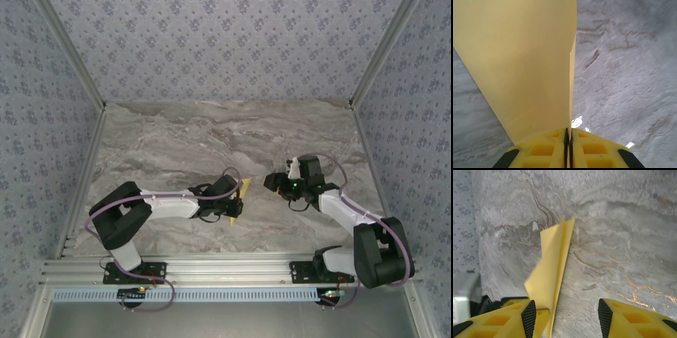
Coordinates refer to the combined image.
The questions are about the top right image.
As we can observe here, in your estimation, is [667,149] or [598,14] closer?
[598,14]

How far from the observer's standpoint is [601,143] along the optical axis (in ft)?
0.23

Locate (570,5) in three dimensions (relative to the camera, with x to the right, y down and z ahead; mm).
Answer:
(4, -70, 122)

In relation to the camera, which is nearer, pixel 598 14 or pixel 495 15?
pixel 495 15

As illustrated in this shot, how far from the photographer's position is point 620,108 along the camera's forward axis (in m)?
0.15

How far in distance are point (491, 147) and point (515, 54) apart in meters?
0.07

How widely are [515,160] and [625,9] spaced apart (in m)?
0.17

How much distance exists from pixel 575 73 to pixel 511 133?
0.228 feet

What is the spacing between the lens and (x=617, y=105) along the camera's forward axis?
144 mm

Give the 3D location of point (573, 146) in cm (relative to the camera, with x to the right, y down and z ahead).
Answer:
(0.3, 3.0, 6.6)

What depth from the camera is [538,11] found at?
109 millimetres

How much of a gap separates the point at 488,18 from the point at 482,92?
0.05m

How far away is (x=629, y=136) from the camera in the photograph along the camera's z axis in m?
0.15

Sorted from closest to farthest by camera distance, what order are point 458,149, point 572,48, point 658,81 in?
point 458,149 → point 572,48 → point 658,81

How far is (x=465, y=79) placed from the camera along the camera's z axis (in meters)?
0.09

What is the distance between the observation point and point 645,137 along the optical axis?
0.16 meters

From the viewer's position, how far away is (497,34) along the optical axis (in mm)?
94
